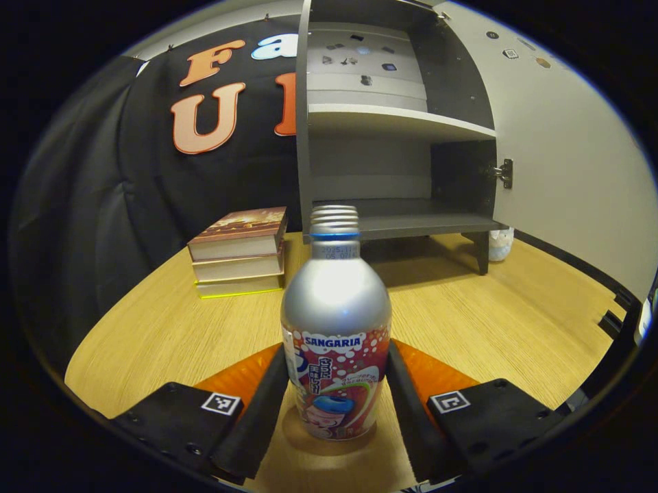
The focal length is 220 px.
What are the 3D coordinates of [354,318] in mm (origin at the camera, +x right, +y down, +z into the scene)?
(11, 38, 98)

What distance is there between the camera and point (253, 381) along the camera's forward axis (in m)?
0.090

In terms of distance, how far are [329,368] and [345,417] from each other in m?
0.056

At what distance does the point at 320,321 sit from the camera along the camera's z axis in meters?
0.098

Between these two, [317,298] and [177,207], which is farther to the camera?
[177,207]

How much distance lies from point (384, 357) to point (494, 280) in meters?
0.426

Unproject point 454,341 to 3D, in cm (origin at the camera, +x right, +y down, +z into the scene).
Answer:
(17.7, 15.4, 25.3)

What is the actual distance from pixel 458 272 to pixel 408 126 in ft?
1.199

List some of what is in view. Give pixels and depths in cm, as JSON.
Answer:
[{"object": "drink bottle", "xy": [336, 329], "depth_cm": 9.6}, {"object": "cabinet", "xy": [391, 171], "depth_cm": 57.2}]

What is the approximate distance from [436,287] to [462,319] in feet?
0.351

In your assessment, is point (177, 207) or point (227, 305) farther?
point (177, 207)

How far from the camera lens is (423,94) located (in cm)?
50.2

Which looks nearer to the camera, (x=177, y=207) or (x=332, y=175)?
(x=332, y=175)

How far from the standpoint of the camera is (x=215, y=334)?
0.305 metres

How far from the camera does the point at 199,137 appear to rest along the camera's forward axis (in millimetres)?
650

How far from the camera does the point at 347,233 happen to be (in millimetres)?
112

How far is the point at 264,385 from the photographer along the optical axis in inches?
3.44

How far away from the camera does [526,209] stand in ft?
0.820
